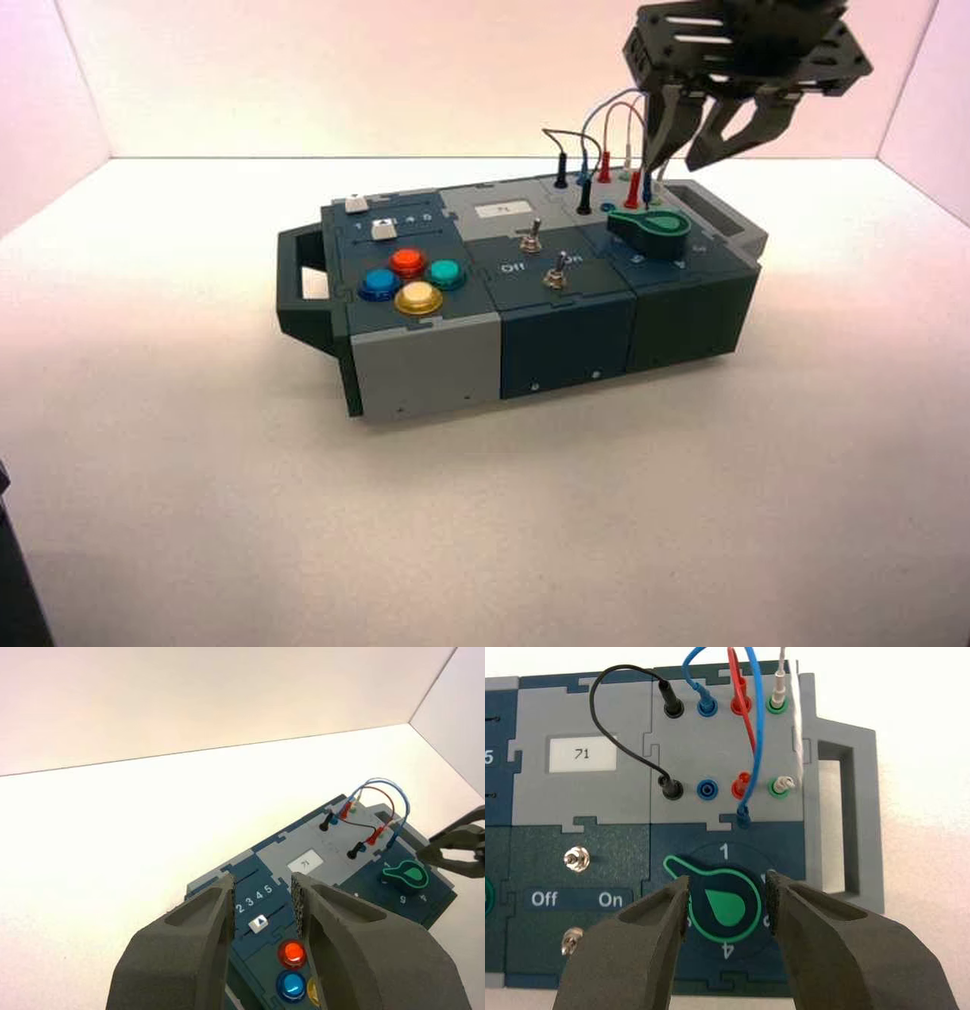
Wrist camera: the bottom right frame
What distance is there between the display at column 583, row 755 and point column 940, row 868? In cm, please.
I get 30.4 cm.

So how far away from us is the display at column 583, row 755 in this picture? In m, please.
Roughly 0.218 m from the viewpoint.

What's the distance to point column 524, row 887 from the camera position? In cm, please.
Maybe 21.1 cm.

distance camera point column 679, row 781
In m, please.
Its depth is about 0.210 m.

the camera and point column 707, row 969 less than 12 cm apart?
no

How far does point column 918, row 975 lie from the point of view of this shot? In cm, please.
It's about 7.4 cm away.

